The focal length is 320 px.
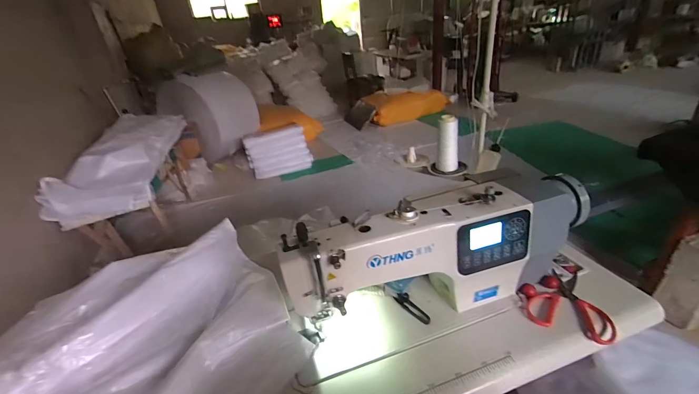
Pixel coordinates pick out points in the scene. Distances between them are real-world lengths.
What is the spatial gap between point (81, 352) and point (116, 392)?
5.11 inches

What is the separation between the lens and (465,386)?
1.725 ft

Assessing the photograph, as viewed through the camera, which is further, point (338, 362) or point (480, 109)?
point (480, 109)

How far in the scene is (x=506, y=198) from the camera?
575 millimetres

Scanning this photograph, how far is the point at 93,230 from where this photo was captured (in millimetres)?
2070

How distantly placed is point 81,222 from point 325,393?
214.5 cm

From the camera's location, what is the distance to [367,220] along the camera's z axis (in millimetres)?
564

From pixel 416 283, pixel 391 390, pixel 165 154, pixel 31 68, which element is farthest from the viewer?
pixel 165 154

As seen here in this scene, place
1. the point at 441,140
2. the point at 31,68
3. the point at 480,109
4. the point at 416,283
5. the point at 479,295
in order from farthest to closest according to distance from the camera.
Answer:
the point at 31,68
the point at 441,140
the point at 480,109
the point at 416,283
the point at 479,295

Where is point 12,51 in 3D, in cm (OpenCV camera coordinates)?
(-193.4, -83.2, 180.9)

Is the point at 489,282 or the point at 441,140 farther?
the point at 441,140

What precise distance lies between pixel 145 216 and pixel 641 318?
9.262 feet

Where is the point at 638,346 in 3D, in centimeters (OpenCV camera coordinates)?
(66.7, 34.4, 72.7)

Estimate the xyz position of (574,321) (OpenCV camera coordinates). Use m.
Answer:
(0.426, 0.235, 0.597)

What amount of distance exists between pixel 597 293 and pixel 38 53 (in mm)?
3005

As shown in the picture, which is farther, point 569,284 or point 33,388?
point 569,284

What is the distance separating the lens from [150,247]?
2.49 meters

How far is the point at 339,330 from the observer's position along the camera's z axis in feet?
2.09

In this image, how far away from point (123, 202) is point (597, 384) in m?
2.33

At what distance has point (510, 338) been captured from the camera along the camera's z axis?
0.60 m

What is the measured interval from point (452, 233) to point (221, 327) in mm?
464

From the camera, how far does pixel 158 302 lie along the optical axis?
713 millimetres

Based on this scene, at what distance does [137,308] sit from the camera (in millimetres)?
693
